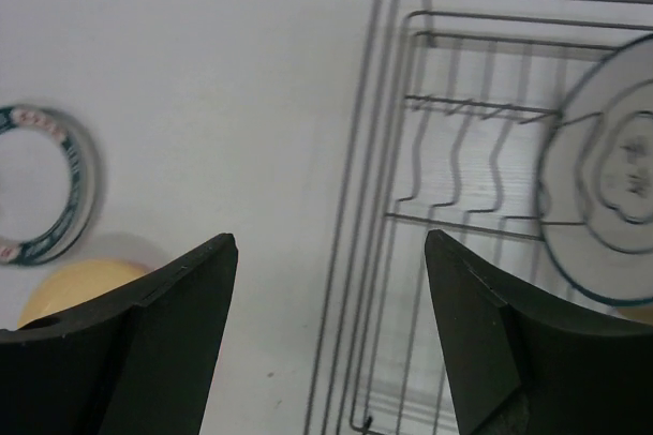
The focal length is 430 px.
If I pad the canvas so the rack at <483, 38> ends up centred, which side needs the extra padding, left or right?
right

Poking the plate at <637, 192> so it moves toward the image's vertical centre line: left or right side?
right

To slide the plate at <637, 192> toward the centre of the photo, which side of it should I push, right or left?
right

